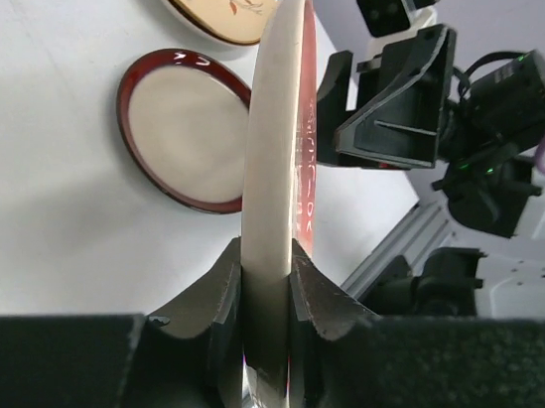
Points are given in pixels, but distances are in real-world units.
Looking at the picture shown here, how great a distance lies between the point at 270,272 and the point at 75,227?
0.29 meters

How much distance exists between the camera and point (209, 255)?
41.4cm

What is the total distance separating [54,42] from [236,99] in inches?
8.17

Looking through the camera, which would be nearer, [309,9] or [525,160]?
[309,9]

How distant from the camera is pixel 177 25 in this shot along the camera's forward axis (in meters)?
0.49

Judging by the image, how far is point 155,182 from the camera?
1.235ft

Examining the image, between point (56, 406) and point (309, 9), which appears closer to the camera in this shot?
point (56, 406)

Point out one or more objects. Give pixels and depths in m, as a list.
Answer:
- dark red-rimmed cream plate (184, 131): 0.430 m

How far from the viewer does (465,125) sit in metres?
0.33

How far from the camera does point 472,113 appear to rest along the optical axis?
325 millimetres

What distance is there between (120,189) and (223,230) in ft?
0.39

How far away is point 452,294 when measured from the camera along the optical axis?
0.45 m

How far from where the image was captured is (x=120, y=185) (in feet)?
1.23

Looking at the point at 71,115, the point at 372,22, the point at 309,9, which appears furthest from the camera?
the point at 71,115

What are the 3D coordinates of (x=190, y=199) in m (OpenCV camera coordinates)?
(-0.085, -0.005, 0.402)

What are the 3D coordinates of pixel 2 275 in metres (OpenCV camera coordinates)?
(-0.206, 0.055, 0.293)

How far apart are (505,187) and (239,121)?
11.79 inches

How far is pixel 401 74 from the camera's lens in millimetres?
260
